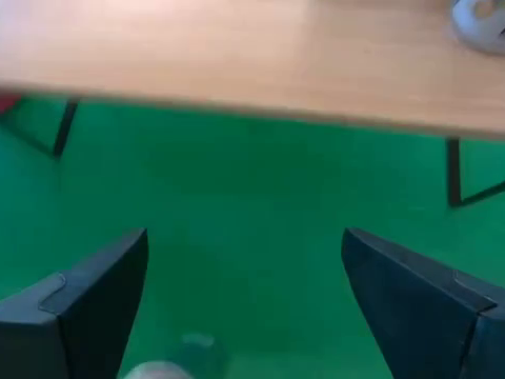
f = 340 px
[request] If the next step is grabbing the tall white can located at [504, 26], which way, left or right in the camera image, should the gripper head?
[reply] Right
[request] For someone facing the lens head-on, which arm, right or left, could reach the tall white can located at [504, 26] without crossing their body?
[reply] Left
